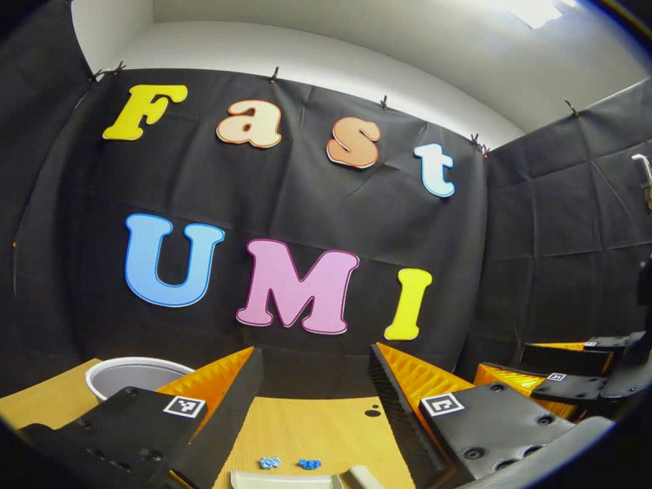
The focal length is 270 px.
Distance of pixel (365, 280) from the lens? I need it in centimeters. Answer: Around 83.4 centimeters.
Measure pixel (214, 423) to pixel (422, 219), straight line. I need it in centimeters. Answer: Around 98.0 centimeters.
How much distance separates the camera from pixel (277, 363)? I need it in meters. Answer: Around 0.705 meters.
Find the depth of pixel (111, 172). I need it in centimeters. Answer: Around 63.5 centimeters.
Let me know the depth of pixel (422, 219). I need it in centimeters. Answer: Around 94.4 centimeters.
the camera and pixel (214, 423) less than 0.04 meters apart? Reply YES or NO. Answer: NO.
